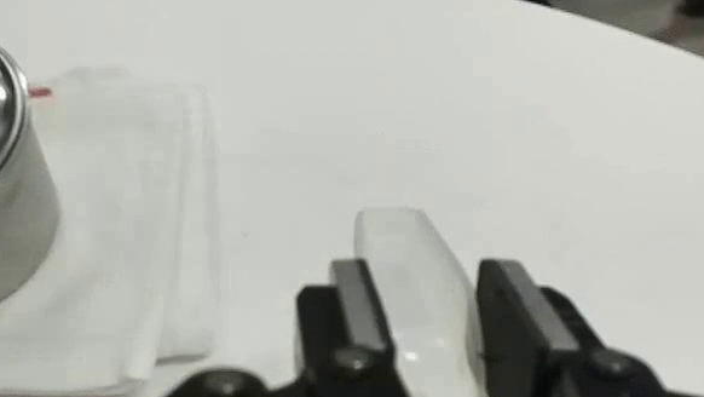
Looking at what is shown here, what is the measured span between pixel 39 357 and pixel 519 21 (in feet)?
0.951

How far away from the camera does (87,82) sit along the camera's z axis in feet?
1.394

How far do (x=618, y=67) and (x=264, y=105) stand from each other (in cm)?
17.2

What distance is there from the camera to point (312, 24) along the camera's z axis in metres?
0.461

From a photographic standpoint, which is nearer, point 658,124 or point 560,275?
point 560,275

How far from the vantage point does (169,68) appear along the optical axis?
0.439 metres

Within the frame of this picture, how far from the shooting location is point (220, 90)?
1.411 ft

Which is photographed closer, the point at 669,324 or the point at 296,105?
the point at 669,324

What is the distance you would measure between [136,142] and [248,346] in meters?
0.116

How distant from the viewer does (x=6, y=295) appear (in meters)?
0.333

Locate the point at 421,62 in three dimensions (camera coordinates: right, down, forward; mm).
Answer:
(33, -67, 445)

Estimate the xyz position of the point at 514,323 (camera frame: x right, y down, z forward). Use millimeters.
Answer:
(26, 21, 149)

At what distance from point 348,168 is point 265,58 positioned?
0.274ft

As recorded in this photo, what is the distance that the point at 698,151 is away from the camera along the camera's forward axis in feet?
1.352

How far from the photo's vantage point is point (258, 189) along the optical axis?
0.391m

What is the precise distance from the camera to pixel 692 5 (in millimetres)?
1482

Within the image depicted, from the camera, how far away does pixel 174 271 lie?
35.4 centimetres

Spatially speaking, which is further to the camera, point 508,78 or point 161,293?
point 508,78

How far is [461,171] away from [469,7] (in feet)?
0.370

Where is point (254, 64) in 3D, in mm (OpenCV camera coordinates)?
(-49, -67, 442)

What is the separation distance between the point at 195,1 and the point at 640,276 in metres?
0.262
